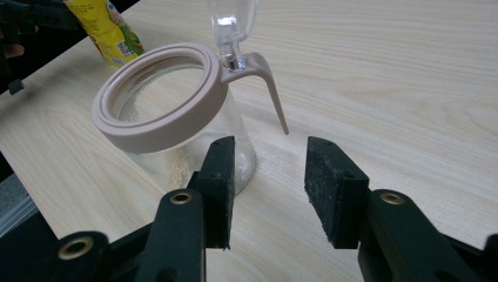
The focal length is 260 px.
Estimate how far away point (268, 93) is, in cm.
25.6
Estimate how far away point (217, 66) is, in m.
0.142
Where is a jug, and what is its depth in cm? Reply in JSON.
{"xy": [163, 126], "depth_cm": 12.3}
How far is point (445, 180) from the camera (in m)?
0.164
